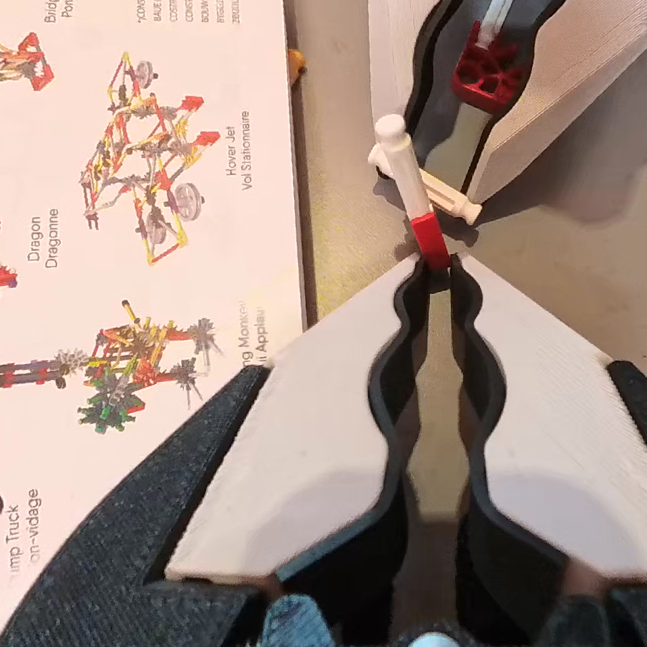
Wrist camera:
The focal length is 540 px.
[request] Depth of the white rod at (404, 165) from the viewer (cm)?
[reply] I'd estimate 11.4cm.
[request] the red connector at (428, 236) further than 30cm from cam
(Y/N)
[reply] N
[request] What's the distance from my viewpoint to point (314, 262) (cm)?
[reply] I'd estimate 15.8cm.
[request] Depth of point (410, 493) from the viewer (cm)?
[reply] About 14.4cm.
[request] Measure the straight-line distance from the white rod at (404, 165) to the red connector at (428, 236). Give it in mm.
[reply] Around 22mm, point to point.
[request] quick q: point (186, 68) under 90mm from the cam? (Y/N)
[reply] N
